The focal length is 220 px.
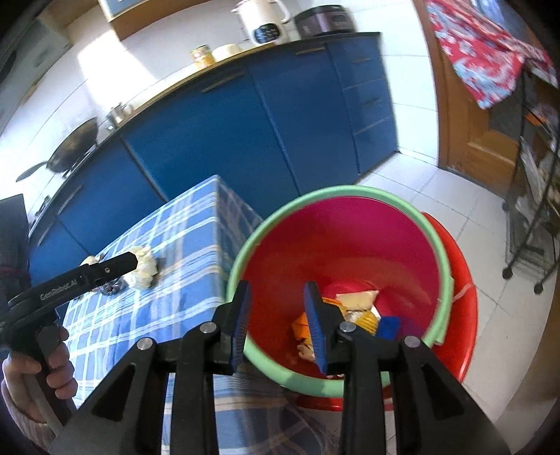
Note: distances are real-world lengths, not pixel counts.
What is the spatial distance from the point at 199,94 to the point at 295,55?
0.40m

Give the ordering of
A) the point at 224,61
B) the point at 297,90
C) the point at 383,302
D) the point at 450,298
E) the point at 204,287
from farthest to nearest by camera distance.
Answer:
1. the point at 297,90
2. the point at 224,61
3. the point at 383,302
4. the point at 204,287
5. the point at 450,298

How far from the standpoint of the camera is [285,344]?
0.33m

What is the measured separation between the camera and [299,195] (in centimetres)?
94.4

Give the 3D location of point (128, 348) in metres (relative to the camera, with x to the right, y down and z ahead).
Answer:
(-0.195, 0.151, 0.198)

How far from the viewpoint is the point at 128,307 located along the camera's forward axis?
0.829ft

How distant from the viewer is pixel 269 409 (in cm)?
15.4

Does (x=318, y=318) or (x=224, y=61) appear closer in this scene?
(x=318, y=318)

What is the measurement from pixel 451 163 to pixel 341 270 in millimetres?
1052

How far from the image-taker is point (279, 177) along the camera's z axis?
848mm

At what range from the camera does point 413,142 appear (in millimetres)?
1012

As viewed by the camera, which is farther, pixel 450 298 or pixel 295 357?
pixel 295 357

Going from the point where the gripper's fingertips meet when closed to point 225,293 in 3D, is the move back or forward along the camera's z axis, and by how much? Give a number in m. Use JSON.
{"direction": "forward", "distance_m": 0.096}

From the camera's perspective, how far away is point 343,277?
1.353ft

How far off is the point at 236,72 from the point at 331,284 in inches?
27.45

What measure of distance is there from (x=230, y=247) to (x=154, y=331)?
0.16m

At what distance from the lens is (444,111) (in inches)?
27.21

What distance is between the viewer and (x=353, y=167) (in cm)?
102.7

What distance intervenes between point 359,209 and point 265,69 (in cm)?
64.1

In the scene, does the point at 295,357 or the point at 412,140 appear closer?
the point at 295,357

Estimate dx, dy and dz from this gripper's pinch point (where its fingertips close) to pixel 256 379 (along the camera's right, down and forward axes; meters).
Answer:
(-0.023, 0.109, 0.046)

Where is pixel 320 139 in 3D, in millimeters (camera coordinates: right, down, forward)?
(178, -398, 850)

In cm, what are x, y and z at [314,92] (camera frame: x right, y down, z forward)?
(14.4, -55.9, 72.6)

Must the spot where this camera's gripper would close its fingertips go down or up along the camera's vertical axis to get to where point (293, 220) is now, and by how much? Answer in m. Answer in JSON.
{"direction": "up", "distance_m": 0.053}

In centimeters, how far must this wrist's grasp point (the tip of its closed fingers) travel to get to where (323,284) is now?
31.3

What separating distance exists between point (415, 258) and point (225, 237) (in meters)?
0.27

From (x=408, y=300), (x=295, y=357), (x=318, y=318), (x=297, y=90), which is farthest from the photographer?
(x=297, y=90)
